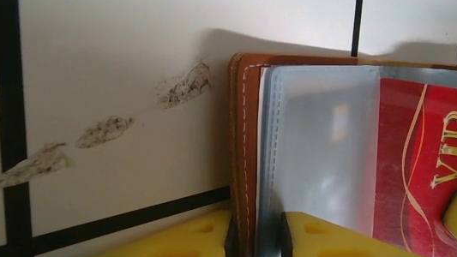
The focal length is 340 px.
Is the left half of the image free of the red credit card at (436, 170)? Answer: yes
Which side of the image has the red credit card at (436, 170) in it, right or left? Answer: right
